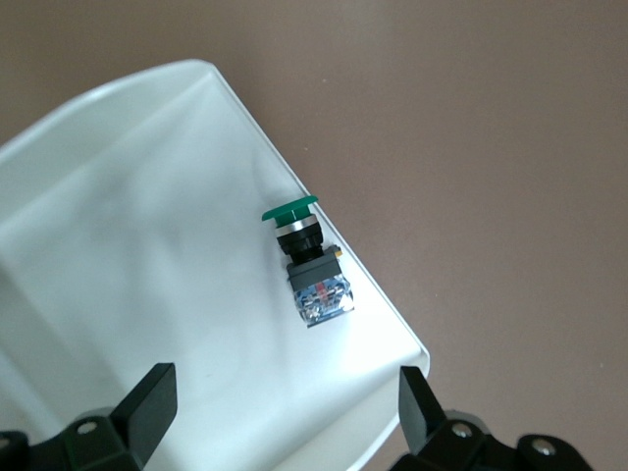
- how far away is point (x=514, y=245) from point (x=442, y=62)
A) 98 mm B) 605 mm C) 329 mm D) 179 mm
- D
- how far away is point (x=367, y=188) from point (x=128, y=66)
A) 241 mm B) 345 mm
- A
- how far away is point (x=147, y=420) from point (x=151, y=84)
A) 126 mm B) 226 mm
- B
